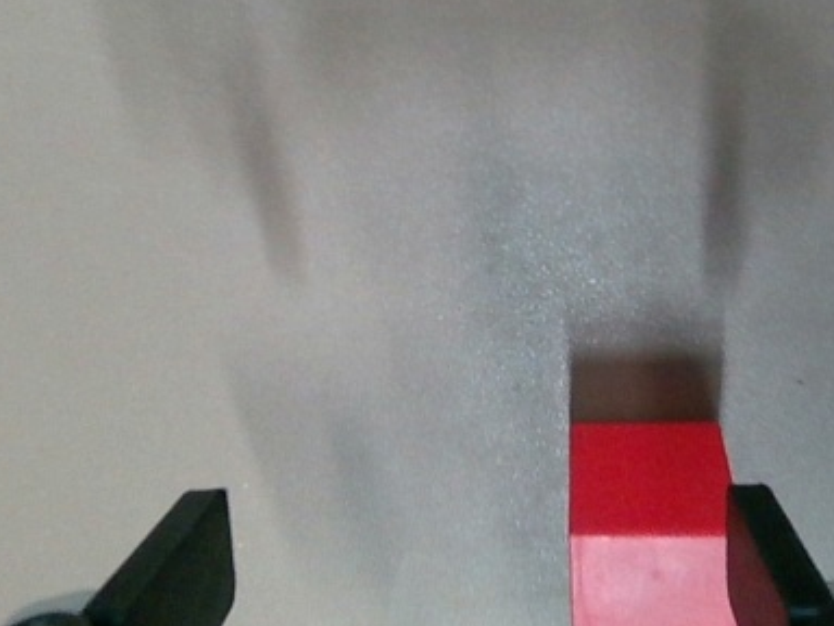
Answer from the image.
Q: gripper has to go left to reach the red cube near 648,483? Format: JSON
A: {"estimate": false}
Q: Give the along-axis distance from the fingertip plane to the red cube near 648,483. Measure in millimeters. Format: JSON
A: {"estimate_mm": 14}
